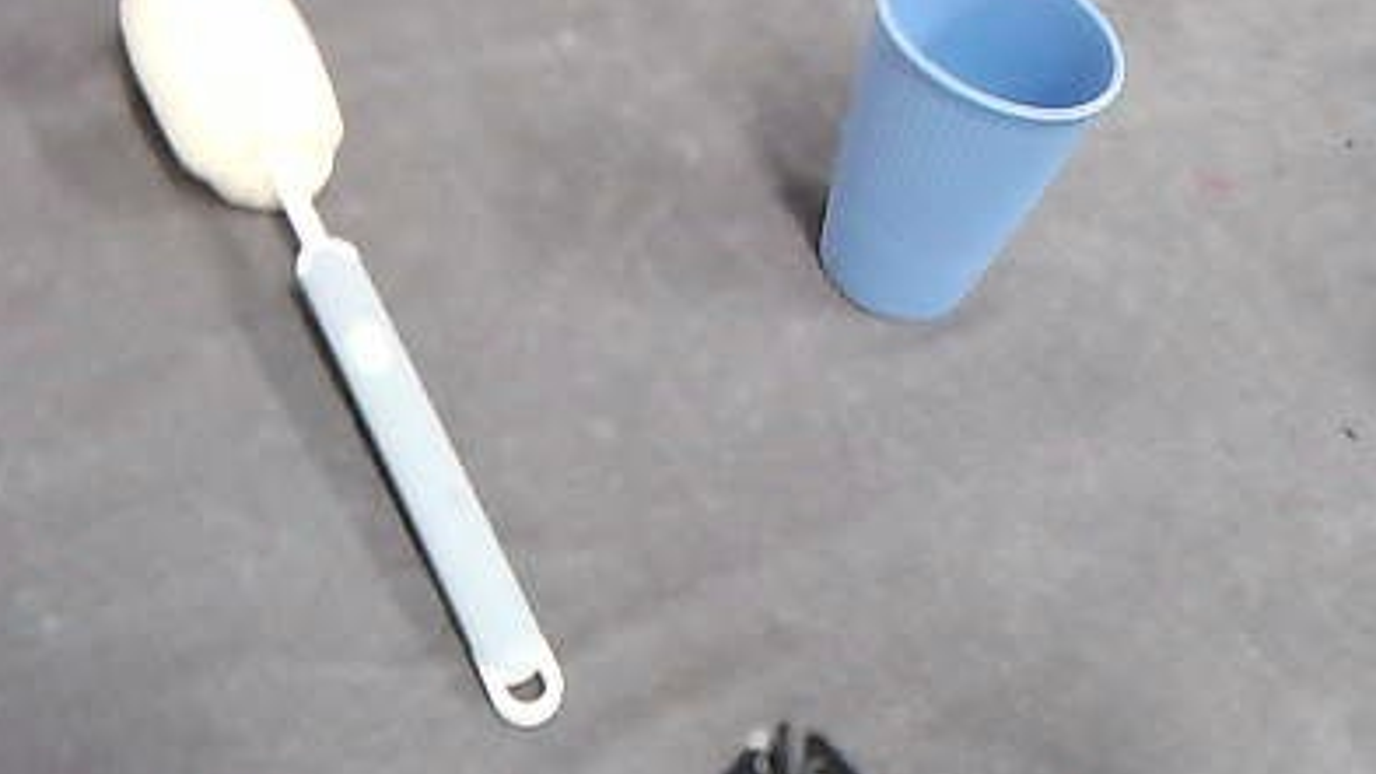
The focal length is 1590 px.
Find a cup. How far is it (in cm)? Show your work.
Location: (954, 99)
Endpoints: (849, 110), (1064, 162)
Size in the image = √((1064 - 849)² + (162 - 110)²) = 221 px
Actual size ≈ 7.1 cm
Depth = focal length × actual size / size in the image = 1590 × 7.1 / 221 = 51.1 cm
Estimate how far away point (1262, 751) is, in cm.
48.4
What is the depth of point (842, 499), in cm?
50.1
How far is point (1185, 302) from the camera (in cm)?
60.7
